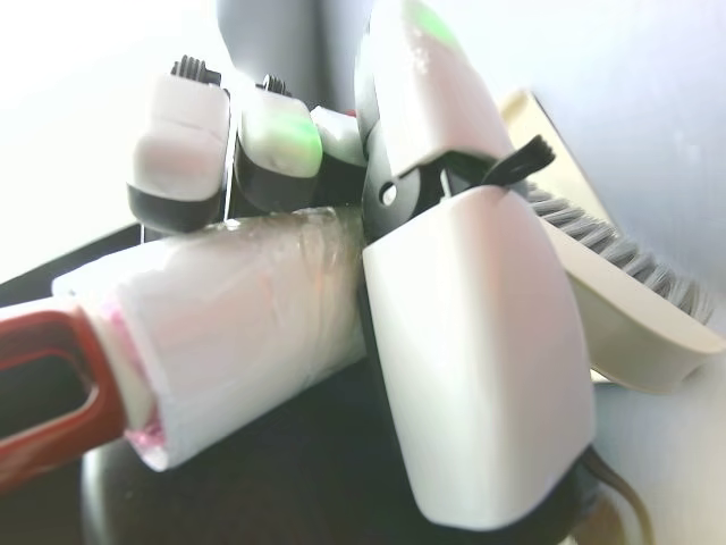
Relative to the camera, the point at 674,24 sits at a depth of 12.3 centimeters.
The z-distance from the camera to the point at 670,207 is 15.3 centimeters.
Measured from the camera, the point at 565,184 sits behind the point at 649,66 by 5.4 centimeters.
